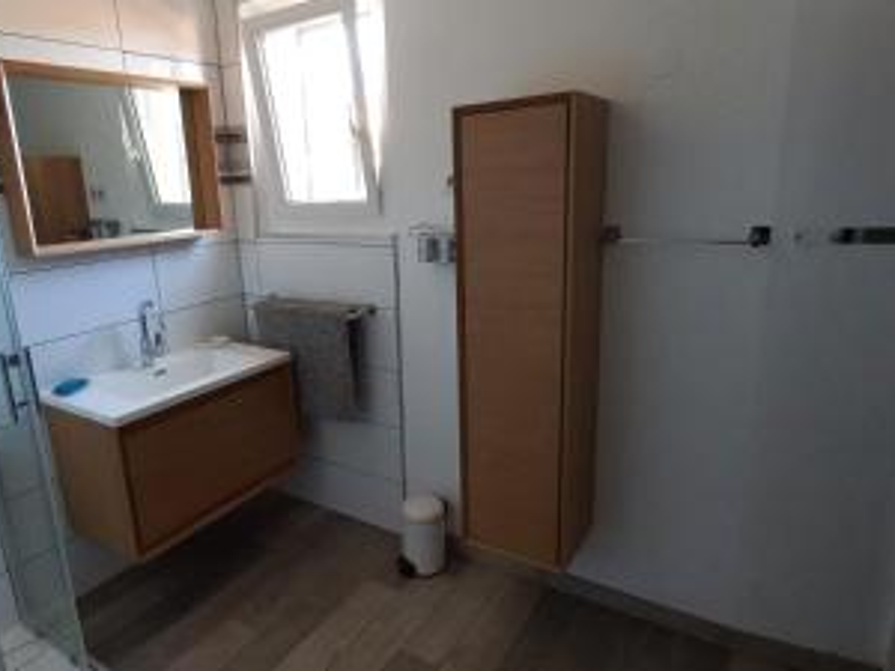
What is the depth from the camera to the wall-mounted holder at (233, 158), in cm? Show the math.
Edges: (229, 125), (236, 184)
Real size across the view ≈ 23.4 cm
Size in pixels = sqrt((236 - 229)^2 + (184 - 125)^2) = 59 px
Focal length ≈ 650 px
Distance = focal length * real size / size in pixels = 650 * 23.4 / 59 = 257.8 cm
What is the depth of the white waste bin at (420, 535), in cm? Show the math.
Edges: (424, 493), (422, 577)
Real size across the view ≈ 29.8 cm
Size in pixels = sqrt((424 - 422)^2 + (577 - 493)^2) = 84 px
Distance = focal length * real size / size in pixels = 650 * 29.8 / 84 = 230.6 cm
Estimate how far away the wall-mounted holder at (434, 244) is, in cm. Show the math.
Edges: (409, 234), (454, 234)
Real size across the view ≈ 14.7 cm
Size in pixels = 454 - 409 = 45 px
Distance = focal length * real size / size in pixels = 650 * 14.7 / 45 = 212.3 cm
